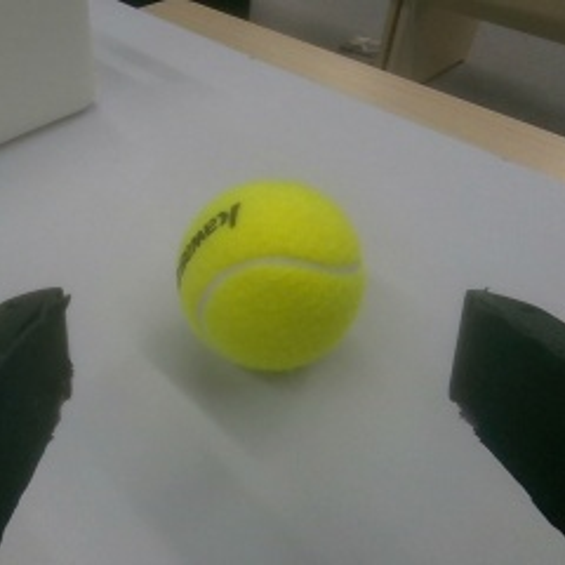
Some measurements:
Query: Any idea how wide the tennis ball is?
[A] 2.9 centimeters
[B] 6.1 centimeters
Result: B
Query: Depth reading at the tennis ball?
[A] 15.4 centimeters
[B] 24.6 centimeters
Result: A
